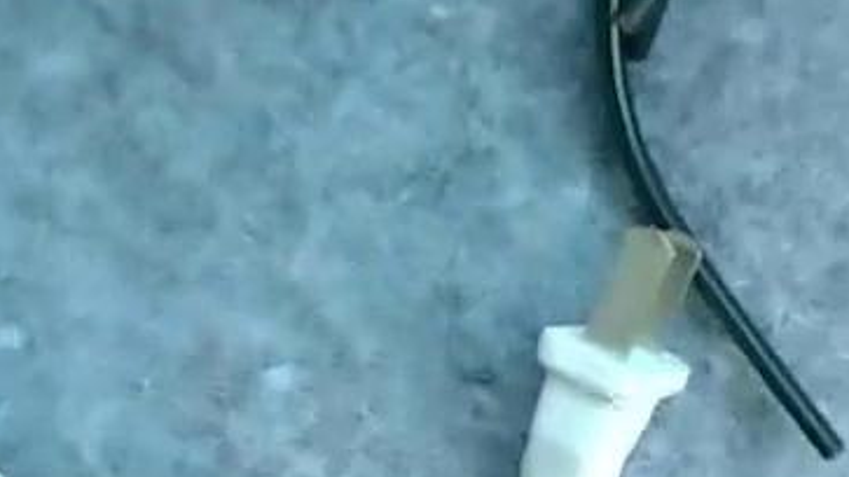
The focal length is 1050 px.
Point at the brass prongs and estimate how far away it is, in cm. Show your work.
Position in the image: (644, 284)
Endpoints: (618, 352), (670, 232)
Size in pixels = sqrt((670 - 618)**2 + (352 - 232)**2) = 131 px
Physical size ~ 1.7 cm
Distance from the camera = focal length * physical size / size in pixels = 1050 * 1.7 / 131 = 13.6 cm
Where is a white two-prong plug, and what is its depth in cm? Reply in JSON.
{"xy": [585, 419], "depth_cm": 13.6}
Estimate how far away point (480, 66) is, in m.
0.135
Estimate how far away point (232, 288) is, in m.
0.142
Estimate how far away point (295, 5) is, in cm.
13.3
